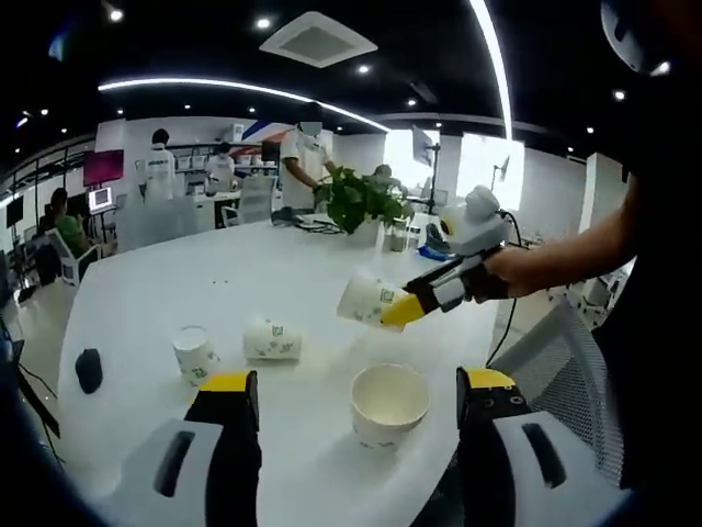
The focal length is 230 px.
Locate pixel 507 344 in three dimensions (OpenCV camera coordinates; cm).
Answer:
(126.1, 68.1, 154.7)

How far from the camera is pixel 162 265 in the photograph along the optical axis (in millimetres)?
571

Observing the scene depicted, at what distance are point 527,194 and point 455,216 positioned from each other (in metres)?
5.666

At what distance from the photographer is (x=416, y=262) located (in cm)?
80.0

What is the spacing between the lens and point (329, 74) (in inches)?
125.38

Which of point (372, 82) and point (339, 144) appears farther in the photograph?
point (339, 144)

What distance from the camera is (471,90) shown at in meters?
3.021

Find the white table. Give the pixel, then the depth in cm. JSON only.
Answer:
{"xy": [165, 275], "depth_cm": 51.3}

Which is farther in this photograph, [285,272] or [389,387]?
[285,272]

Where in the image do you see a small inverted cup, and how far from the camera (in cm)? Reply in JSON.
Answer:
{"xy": [195, 354], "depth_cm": 21.1}

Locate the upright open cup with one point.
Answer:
(388,404)

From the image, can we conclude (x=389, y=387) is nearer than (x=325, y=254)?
Yes

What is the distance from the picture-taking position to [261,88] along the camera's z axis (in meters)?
2.837

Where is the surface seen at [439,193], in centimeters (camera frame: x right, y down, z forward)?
(176.7, -145.5, 455.7)

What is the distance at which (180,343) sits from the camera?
0.210 meters

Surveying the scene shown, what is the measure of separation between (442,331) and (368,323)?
0.233m

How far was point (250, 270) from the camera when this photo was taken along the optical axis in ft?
2.038

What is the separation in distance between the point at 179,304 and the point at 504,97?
3948mm

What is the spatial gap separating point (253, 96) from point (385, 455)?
5.746m

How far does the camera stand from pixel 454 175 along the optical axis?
5101 millimetres
